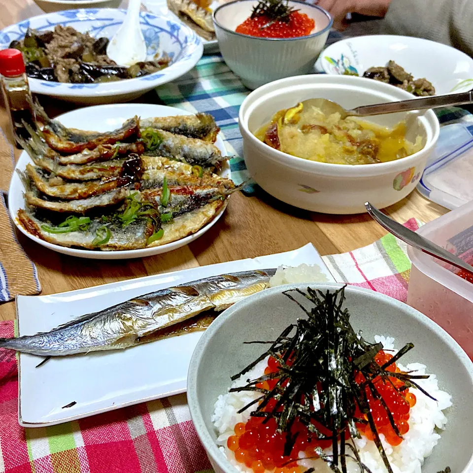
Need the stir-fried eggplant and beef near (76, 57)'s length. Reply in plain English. It comes to about 20.6 cm.
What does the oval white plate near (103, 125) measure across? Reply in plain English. Around 23.6 cm across.
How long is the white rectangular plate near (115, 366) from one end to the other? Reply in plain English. It measures roughly 26.3 cm.
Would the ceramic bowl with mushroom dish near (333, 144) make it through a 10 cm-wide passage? no
